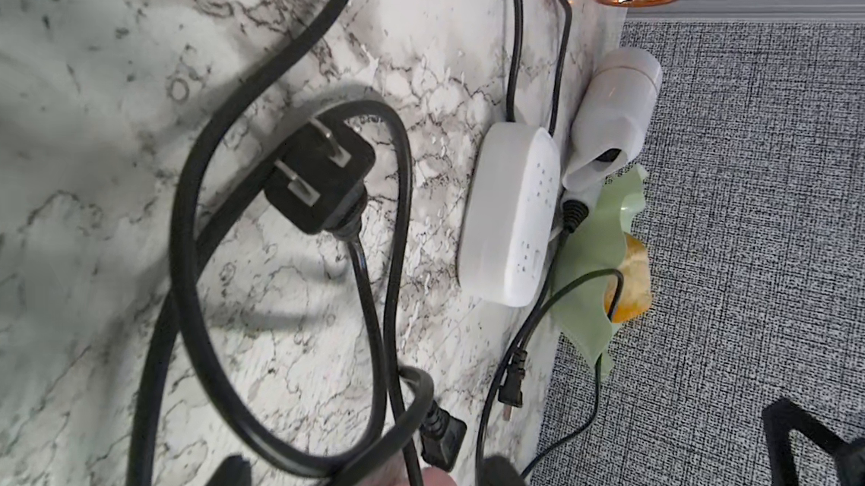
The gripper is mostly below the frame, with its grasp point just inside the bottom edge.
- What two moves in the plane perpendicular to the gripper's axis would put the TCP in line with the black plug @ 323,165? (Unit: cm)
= left by 0.9; up by 3.5
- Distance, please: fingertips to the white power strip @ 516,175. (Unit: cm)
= 19.5
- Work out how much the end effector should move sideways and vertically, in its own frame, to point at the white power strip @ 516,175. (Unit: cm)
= right by 8.2; down by 2.3
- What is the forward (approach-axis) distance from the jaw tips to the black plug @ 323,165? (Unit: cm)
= 5.7
